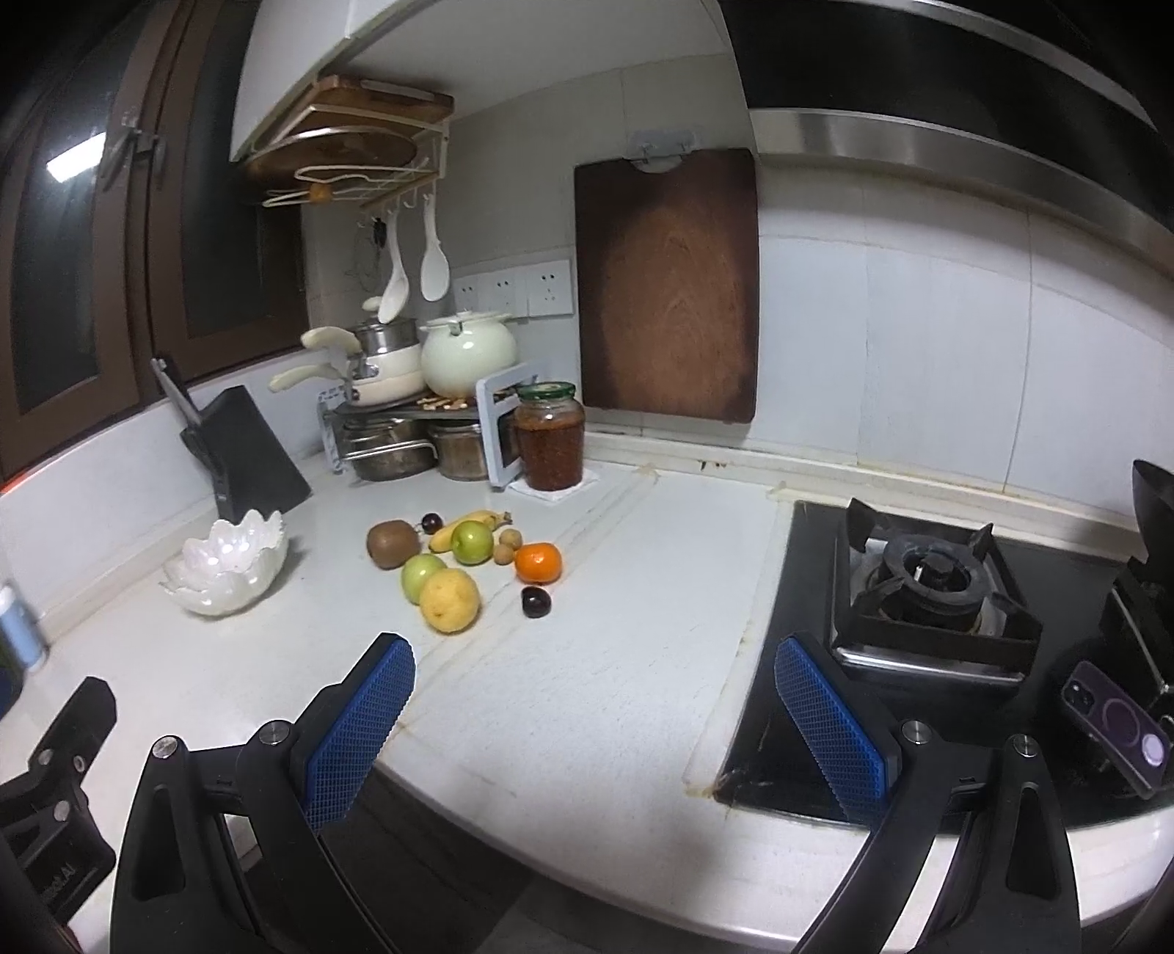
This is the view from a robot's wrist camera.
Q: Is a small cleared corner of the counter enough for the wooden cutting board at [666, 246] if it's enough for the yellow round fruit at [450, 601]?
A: no
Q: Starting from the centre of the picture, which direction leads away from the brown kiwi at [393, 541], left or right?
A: right
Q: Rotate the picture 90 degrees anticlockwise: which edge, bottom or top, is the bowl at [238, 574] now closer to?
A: bottom
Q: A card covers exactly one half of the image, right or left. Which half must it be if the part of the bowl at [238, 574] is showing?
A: right
